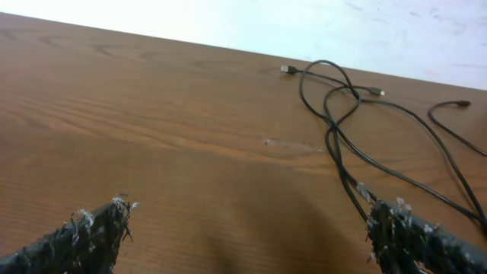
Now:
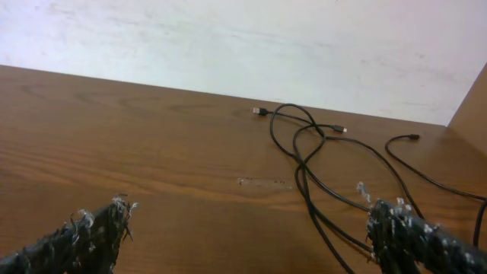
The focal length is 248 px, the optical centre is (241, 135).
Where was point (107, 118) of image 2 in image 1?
[129, 71]
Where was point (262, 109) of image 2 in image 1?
[290, 68]
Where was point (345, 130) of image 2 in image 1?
[382, 93]
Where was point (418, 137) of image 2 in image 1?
[468, 104]
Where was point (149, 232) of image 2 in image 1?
[171, 187]
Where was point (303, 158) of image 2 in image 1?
[335, 121]
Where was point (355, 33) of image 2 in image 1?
out of view
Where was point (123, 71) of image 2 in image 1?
[144, 23]
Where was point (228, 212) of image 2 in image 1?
[253, 172]
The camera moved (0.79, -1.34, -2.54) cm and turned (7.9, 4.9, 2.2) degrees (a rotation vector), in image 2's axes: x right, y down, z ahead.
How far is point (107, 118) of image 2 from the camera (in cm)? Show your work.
Match in image 1: (129, 71)
Lens distortion: small
With the camera's turn undone = (129, 71) rotated by (-7.9, -4.9, -2.2) degrees = (104, 109)
Shift in y = 109 − 118 = -9 px, too small to triangulate
Depth by eye ≈ 45.3 cm
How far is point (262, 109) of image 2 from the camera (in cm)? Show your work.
Match in image 1: (290, 68)
Lens distortion: small
With the camera's turn undone = (290, 68) rotated by (-7.9, -4.9, -2.2) degrees = (265, 103)
Shift in y = 103 − 109 = -6 px, too small to triangulate
Depth by eye ≈ 55.8 cm
